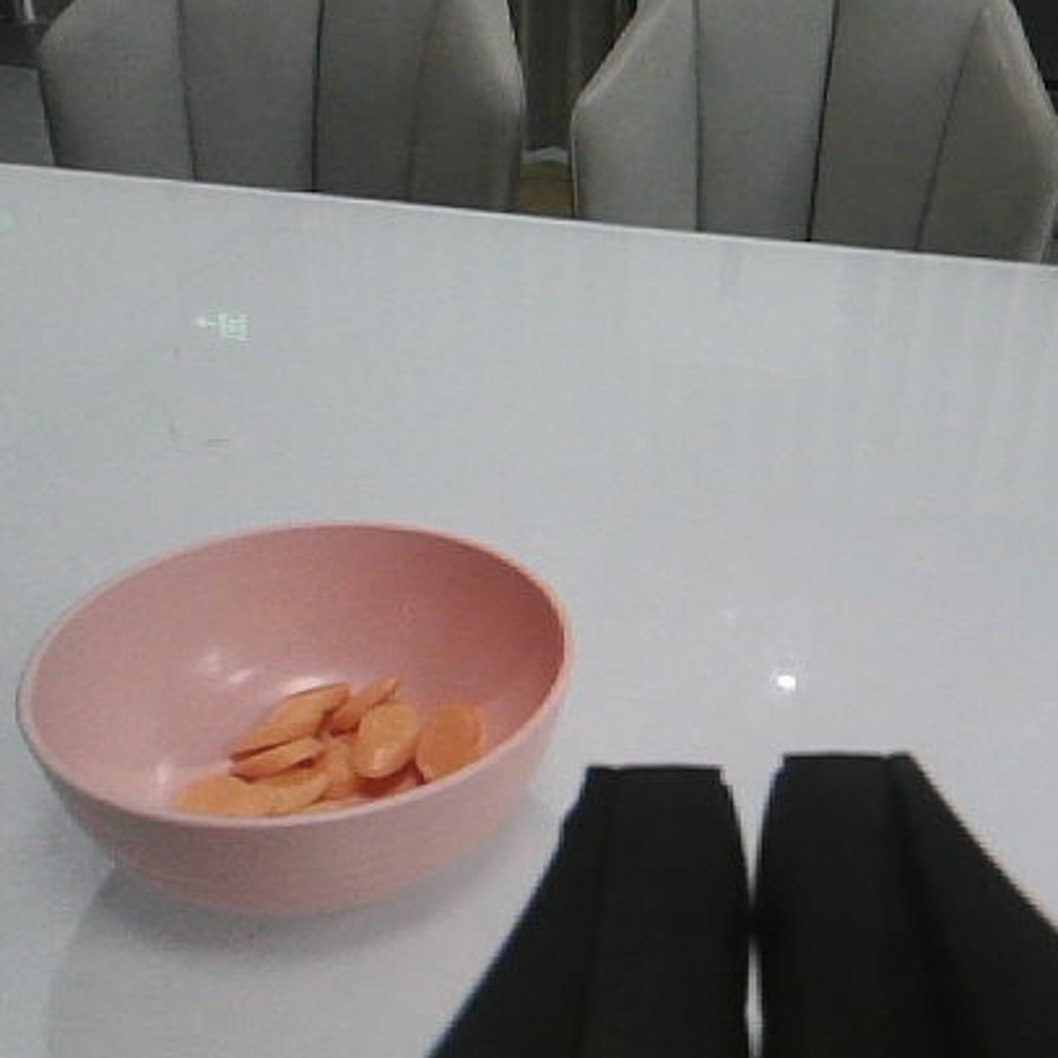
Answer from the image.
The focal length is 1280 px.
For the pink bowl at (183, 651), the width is 5 inches.
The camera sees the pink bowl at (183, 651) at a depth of 15 inches.
